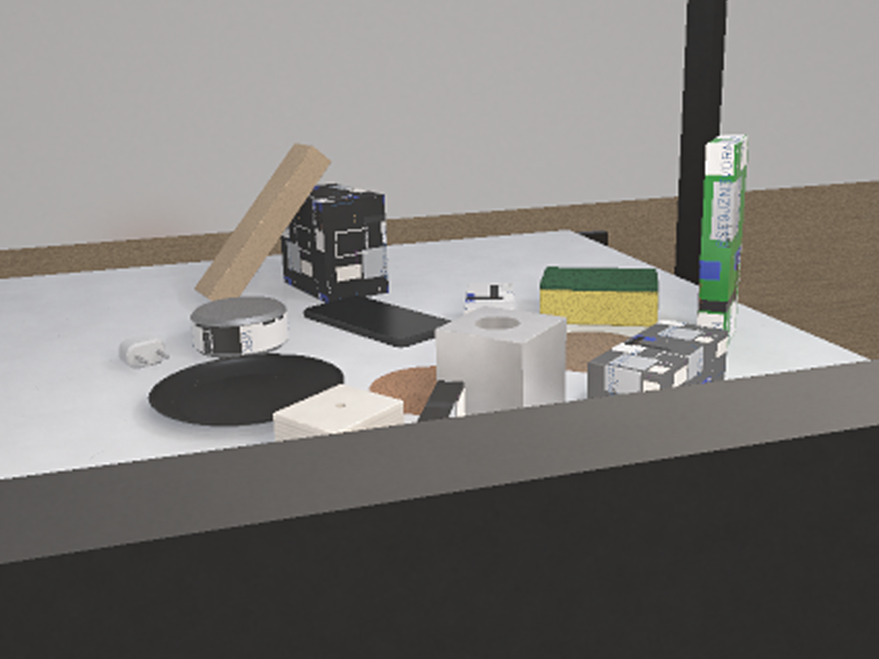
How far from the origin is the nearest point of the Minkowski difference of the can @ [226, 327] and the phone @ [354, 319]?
Approximately 4.4 centimetres.
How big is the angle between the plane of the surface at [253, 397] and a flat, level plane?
Approximately 0°.
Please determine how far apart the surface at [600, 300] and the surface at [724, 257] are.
Approximately 13.5 centimetres.
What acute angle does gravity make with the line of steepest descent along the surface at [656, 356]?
Approximately 90°.
